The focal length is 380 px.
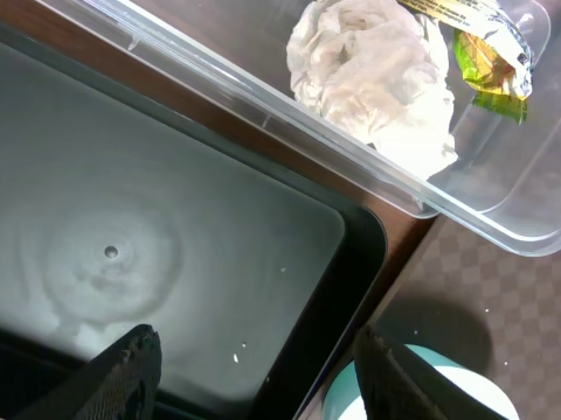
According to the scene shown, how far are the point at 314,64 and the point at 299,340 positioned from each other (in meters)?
0.167

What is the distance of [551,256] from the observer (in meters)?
0.265

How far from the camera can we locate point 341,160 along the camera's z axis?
0.765ft

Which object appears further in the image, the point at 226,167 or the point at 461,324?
the point at 461,324

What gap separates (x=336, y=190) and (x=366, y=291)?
6.0 centimetres

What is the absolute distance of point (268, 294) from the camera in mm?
243

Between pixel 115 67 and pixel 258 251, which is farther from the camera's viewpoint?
pixel 258 251

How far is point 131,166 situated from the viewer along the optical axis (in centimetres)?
21.7

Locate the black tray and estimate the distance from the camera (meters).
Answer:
[113, 235], 0.223 meters

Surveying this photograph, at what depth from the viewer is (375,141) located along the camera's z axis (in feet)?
0.585

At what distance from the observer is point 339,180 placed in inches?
9.28

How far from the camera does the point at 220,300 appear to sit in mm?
240

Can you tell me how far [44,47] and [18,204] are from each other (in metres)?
0.091

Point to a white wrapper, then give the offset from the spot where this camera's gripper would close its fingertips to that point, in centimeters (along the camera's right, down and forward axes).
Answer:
[375,75], offset (5.0, -9.4, 7.8)

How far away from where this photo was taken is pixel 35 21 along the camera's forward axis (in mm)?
195

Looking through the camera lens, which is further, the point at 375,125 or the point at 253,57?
the point at 253,57

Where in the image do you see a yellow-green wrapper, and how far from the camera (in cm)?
(486, 58), 19.6 cm

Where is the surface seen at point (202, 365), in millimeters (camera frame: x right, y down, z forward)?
(-51, 103, 246)

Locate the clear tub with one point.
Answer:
(545, 188)

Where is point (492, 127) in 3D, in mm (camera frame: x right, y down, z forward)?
(125, -49, 231)
